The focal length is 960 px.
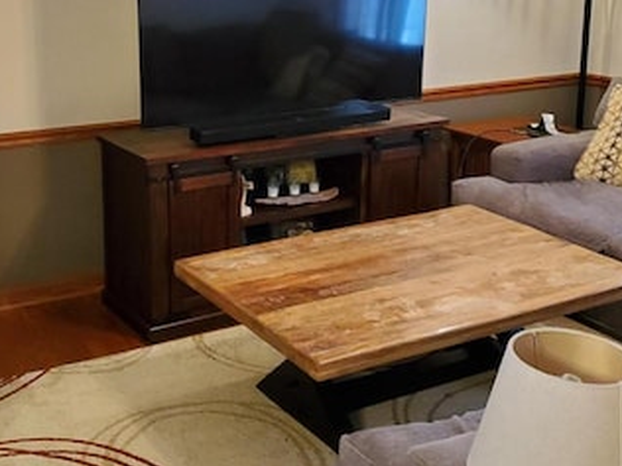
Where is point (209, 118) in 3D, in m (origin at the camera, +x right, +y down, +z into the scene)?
(-0.41, -0.46, 3.84)

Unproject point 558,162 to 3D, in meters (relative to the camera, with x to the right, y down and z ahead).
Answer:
(1.10, -0.32, 4.31)

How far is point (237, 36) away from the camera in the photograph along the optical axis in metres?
3.78

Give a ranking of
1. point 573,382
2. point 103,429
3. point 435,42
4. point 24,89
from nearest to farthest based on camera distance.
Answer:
1. point 573,382
2. point 103,429
3. point 24,89
4. point 435,42

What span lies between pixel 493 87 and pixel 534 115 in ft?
1.28

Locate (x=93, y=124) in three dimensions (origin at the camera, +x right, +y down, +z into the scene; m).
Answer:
(-0.91, -0.45, 3.95)

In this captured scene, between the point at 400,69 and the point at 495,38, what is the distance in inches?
38.8

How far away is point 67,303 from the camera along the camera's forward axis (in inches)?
159

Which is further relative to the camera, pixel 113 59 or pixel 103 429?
pixel 113 59

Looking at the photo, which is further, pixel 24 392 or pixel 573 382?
pixel 24 392

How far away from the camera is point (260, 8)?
3.80 metres

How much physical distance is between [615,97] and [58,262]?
8.47 feet

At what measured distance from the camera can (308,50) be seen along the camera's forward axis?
399 centimetres

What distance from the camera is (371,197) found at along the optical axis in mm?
4174

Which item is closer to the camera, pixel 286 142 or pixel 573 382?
pixel 573 382

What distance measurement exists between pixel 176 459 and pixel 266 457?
27 centimetres

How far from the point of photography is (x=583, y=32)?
5098 millimetres

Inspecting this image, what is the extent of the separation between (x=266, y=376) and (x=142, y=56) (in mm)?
1285

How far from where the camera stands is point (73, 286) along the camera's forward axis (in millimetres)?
4090

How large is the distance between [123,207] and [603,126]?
217 cm

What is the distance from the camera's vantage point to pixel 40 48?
3.73 meters

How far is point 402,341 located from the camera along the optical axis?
2557mm

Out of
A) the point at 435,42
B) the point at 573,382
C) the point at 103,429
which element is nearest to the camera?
the point at 573,382
